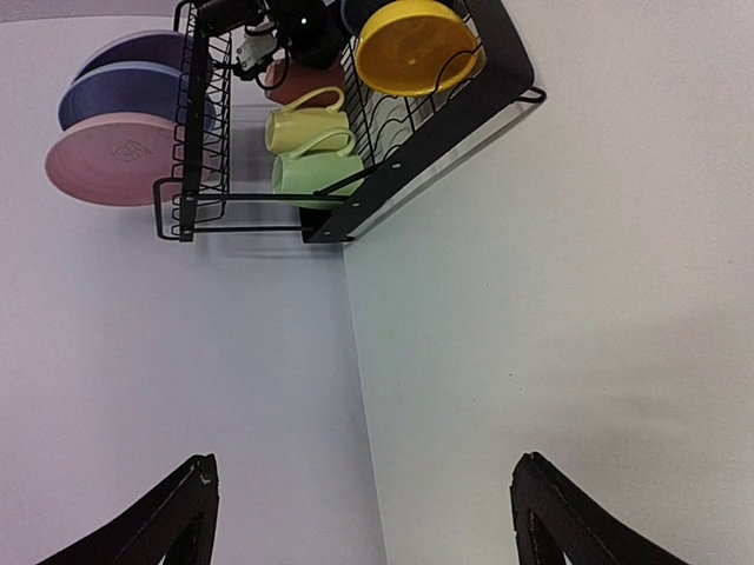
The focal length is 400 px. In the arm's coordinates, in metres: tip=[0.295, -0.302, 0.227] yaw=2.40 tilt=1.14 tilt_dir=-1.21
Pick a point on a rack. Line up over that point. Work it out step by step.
Rack: at (436, 130)
Spot straight below the gripper: (685, 356)
Gap right in the image: about -0.168 m
Gap up in the image: about 0.165 m
Image right, in the arm's axes = (cos(yaw), sin(yaw)) = (cos(2.40), sin(2.40)) = (-0.737, 0.675)
Image up, in the arm's axes = (-sin(yaw), cos(yaw)) = (-0.675, -0.737)
Move = gap right * image right + gap up * image up = -0.168 * (-0.737, 0.675) + 0.165 * (-0.675, -0.737) = (0.012, -0.235) m
New position = tip + move = (0.295, -0.302) + (0.012, -0.235) = (0.307, -0.537) m
Distance to move = sqrt(0.012^2 + (-0.235)^2) = 0.235 m
Already lined up (within 0.02 m)? 0.235 >= 0.02, so no
